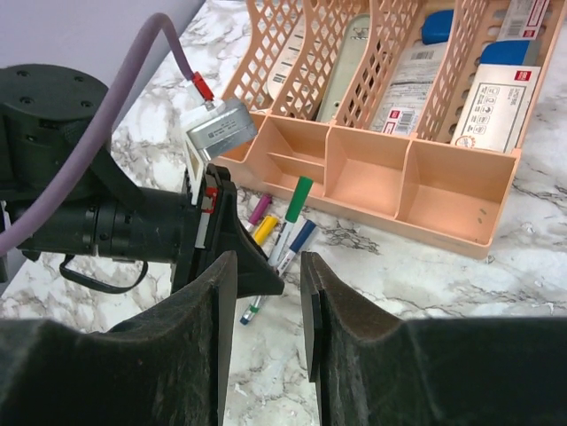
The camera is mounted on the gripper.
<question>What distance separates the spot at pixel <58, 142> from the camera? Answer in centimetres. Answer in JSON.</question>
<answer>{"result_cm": 18.1}</answer>
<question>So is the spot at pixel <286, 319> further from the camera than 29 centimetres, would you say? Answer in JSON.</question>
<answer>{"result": true}</answer>
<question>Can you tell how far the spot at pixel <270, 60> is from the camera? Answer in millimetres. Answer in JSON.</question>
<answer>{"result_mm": 492}</answer>
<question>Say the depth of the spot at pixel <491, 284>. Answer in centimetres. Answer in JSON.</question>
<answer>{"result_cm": 31.7}</answer>
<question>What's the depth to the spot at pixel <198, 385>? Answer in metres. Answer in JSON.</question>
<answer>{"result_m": 0.076}</answer>
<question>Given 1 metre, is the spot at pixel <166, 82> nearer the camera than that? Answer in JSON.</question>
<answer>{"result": true}</answer>
